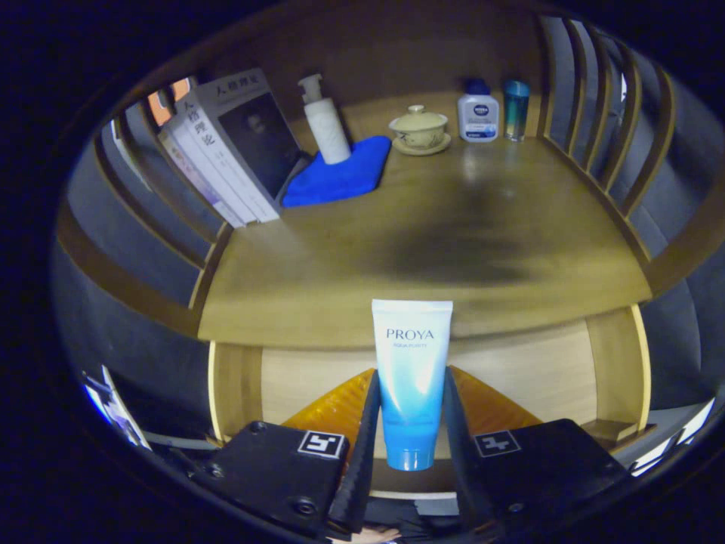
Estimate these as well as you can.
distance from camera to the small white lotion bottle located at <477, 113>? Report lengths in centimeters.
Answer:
It's 24.6 centimeters away.
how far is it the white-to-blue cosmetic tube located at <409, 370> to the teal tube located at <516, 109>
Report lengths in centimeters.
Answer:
Roughly 41.8 centimeters in a straight line.
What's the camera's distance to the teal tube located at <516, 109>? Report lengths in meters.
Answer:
0.231 meters, roughly.
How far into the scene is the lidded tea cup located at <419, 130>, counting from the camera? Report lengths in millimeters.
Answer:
About 256 millimeters from the camera.
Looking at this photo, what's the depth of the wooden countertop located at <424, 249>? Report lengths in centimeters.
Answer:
The camera is 22.0 centimeters from the wooden countertop located at <424, 249>.
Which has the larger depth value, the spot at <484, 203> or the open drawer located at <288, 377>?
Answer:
The open drawer located at <288, 377> is the more distant one.
